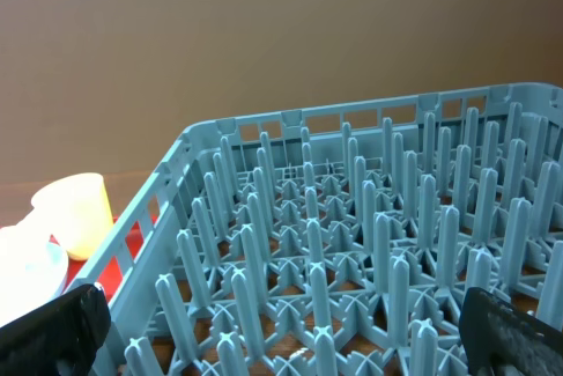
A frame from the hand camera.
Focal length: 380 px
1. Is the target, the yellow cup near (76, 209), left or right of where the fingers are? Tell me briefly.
From the hand's current position, the yellow cup near (76, 209) is to the left.
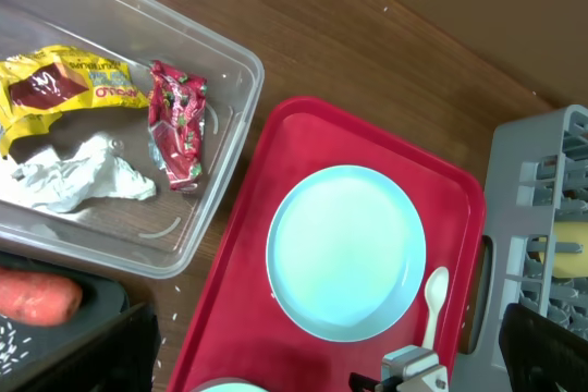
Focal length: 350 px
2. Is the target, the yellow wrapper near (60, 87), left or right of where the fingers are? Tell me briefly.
From the hand's current position, the yellow wrapper near (60, 87) is to the left.
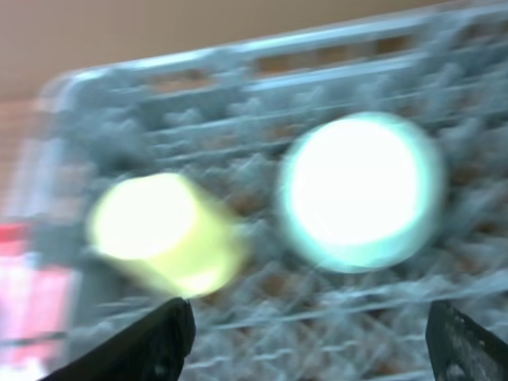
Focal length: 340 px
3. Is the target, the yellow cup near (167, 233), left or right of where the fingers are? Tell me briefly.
From the hand's current position, the yellow cup near (167, 233) is to the left.
